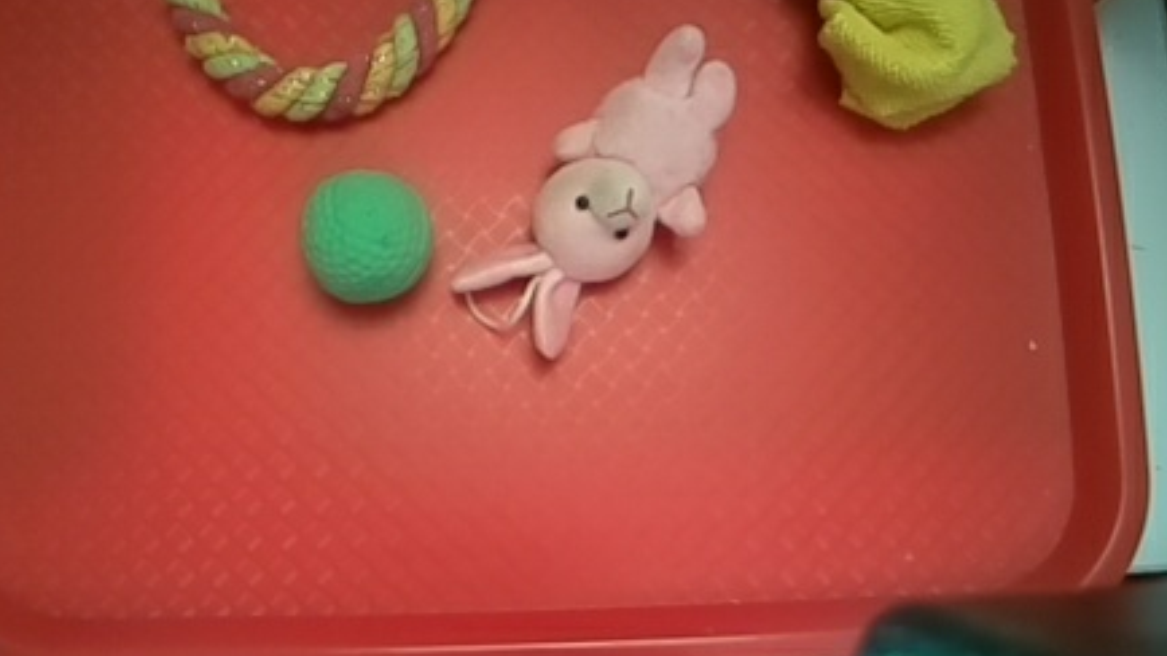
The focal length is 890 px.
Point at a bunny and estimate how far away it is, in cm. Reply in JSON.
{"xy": [633, 170], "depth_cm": 26.5}
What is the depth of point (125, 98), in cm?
29.7
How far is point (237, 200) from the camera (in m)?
0.294
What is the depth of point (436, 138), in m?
0.296
